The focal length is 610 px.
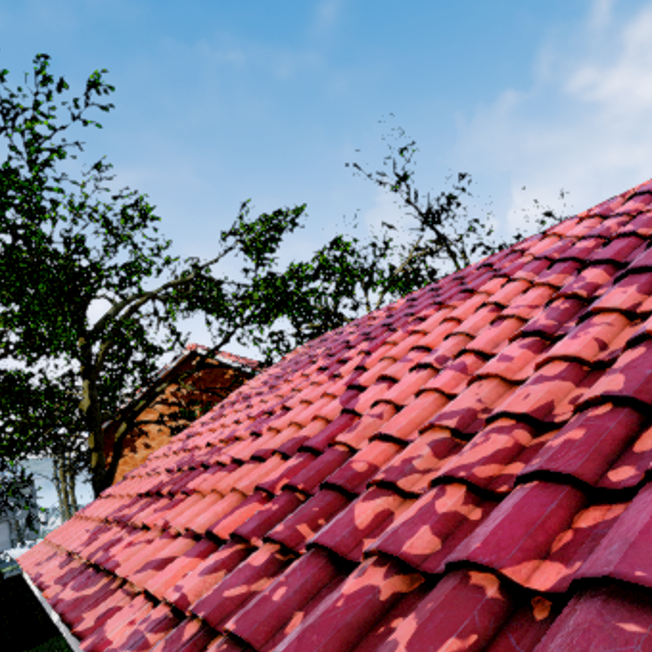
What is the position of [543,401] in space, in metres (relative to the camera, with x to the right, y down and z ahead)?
(1.05, 0.38, 2.88)

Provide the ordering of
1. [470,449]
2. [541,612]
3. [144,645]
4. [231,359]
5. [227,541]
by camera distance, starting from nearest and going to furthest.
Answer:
[541,612] < [470,449] < [144,645] < [227,541] < [231,359]

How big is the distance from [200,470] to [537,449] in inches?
191

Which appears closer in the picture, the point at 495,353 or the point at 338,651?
the point at 338,651

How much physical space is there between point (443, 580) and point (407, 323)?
17.7 feet

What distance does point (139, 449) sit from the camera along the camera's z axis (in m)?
26.5

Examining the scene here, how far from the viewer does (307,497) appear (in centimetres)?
391

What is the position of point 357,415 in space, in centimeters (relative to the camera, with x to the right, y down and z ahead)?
(26, 75, 491)

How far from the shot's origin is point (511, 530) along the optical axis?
6.53 ft

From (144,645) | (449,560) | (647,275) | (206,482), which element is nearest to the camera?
(449,560)

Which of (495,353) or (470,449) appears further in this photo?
(495,353)

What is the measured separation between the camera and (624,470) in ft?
6.77

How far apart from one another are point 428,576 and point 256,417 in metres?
5.63

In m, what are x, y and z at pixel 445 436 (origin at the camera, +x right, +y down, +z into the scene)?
(0.66, 0.61, 3.26)

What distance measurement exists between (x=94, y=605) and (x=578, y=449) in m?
3.94

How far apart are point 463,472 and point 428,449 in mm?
577

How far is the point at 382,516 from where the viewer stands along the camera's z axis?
2891mm

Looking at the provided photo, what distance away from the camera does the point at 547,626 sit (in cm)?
162

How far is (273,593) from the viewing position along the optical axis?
2.67 meters

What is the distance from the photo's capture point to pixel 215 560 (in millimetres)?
3625

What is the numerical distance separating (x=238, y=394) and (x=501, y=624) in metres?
9.73

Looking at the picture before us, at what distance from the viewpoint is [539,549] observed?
74.4 inches

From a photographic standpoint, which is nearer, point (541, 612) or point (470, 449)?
point (541, 612)
